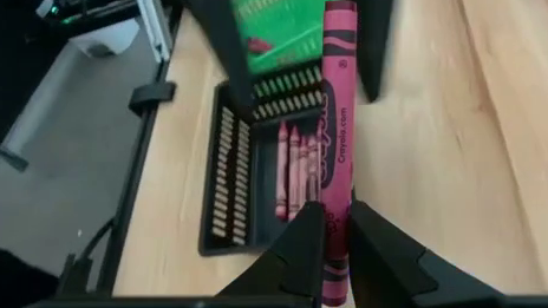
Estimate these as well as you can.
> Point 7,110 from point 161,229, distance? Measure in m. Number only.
2.050
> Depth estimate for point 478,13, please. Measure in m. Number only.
0.338
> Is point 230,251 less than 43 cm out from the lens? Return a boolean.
True
